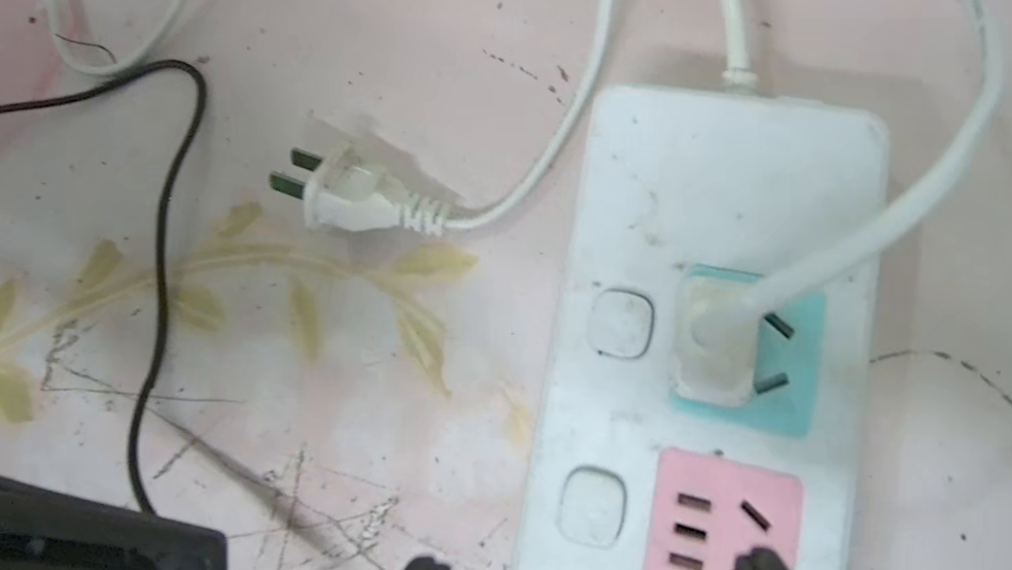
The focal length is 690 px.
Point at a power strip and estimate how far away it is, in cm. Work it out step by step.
Pixel: (720, 183)
Edges: (534, 443), (854, 500)
Span in pixels = √((854 - 534)² + (500 - 443)²) = 325 px
Actual span ≈ 8.0 cm
Depth = focal length · actual span / span in pixels = 690 · 8.0 / 325 = 17.0 cm
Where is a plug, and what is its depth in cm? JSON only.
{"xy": [356, 196], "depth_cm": 22.1}
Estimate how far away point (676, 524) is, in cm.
17.3
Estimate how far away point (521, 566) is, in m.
0.178
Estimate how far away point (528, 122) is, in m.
0.226
